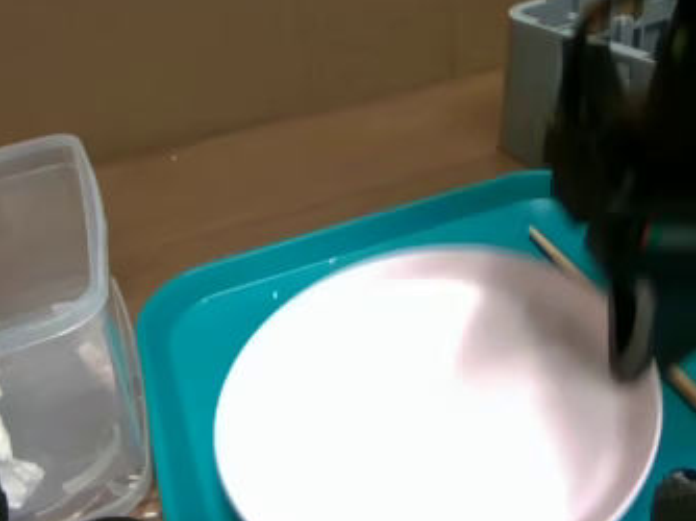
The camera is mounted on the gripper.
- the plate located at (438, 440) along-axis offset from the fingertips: 16.0 cm
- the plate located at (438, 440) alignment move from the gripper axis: 4.7 cm to the right / 13.1 cm down
